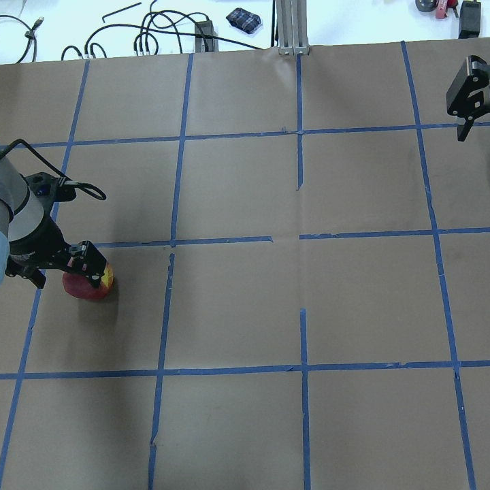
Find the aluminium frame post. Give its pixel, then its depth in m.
(292, 27), 0.999 m
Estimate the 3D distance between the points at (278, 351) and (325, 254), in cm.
19.4
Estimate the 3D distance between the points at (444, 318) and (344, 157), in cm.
36.5
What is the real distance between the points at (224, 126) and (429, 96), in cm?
43.3
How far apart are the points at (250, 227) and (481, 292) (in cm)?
43.1
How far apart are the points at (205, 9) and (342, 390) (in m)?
1.039
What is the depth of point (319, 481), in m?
0.715
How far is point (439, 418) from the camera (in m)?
0.742
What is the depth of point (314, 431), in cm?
74.1
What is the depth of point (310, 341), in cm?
80.3
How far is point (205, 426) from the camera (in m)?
0.758
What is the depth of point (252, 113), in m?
1.006
